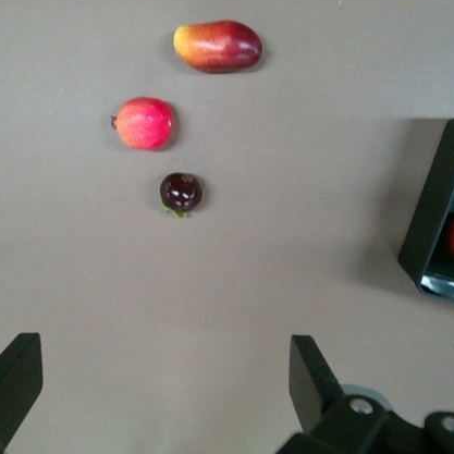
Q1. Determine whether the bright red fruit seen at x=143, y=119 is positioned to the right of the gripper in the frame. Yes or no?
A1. No

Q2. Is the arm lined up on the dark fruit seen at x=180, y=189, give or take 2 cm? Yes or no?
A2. No

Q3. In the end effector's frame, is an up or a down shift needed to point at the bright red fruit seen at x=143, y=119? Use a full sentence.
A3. In the tool frame, the vertical direction toward the bright red fruit seen at x=143, y=119 is up.

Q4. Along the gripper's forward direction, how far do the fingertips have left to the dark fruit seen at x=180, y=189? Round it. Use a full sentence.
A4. Counting only the direction the gripper points, the dark fruit seen at x=180, y=189 is ahead of the jaw tips by 43 cm.

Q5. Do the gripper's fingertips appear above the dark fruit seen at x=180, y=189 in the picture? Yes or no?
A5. No.

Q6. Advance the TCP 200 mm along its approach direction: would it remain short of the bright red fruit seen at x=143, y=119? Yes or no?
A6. Yes

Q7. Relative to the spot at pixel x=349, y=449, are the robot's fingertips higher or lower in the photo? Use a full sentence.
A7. The robot's fingertips are higher in the photo.

